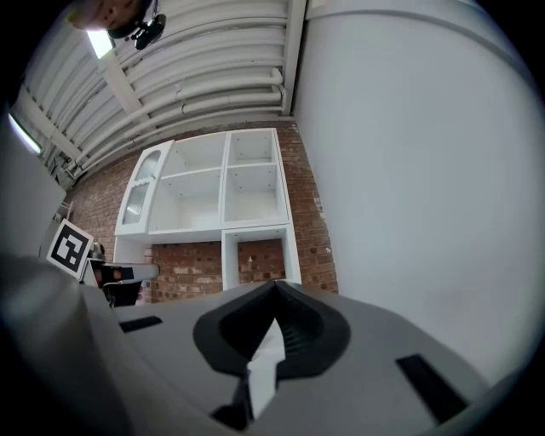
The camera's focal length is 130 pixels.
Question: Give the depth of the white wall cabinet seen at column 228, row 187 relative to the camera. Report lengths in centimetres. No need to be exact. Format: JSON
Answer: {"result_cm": 62}

